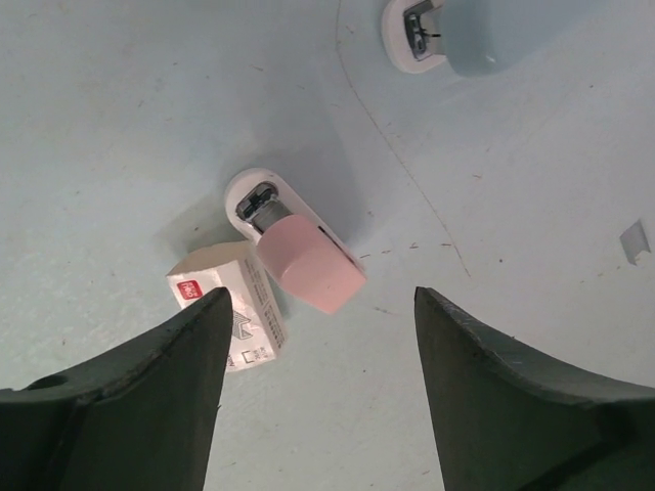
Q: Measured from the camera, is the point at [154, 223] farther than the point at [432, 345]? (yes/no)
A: Yes
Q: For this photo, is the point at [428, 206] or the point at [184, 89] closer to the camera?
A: The point at [184, 89]
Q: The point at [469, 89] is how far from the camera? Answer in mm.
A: ~197 millimetres
